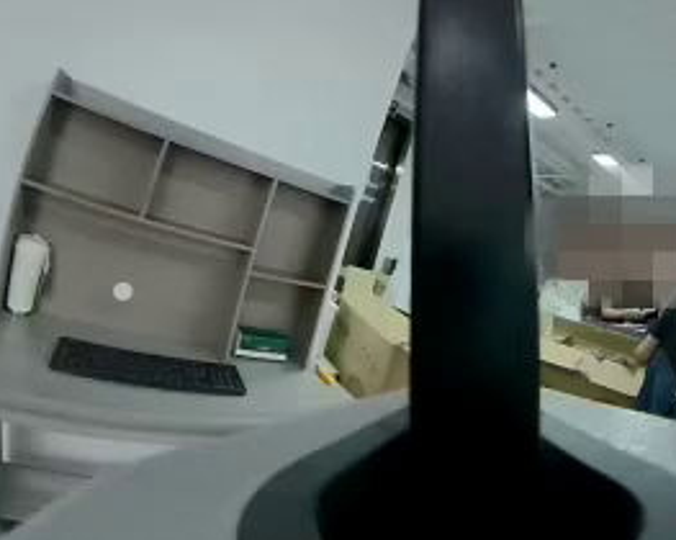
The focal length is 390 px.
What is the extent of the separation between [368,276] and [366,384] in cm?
83.8

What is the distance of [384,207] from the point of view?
4.72 m

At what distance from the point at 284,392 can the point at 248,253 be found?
1.317ft

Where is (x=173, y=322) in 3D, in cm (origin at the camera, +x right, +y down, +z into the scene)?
(-49.5, 16.3, 121.6)

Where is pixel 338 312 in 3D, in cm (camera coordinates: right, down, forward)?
(-0.3, 23.0, 217.3)

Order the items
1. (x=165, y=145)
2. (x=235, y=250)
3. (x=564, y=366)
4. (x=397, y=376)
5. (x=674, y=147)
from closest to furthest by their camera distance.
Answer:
(x=165, y=145) < (x=235, y=250) < (x=397, y=376) < (x=564, y=366) < (x=674, y=147)

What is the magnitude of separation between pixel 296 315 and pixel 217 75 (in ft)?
2.65

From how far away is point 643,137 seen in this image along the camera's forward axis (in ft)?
9.56

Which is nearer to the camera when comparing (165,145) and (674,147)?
(165,145)

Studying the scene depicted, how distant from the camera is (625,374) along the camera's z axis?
1.81 meters

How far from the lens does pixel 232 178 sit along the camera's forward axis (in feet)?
3.95

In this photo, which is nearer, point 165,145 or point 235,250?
point 165,145

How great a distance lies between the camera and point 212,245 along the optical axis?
1.22 metres

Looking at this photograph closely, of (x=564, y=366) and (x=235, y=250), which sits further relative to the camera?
(x=564, y=366)

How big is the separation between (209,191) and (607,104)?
334.7cm

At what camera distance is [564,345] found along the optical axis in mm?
2219

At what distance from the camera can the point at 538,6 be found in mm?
1898

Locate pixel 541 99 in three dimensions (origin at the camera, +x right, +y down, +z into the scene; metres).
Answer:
(1.444, -1.249, 2.371)

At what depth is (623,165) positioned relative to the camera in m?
3.17

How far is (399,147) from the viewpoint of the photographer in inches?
182.70

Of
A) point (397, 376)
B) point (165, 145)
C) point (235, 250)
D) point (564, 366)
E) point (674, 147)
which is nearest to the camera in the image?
point (165, 145)

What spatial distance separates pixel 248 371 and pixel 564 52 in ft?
9.54

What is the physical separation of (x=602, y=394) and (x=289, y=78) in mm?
2283
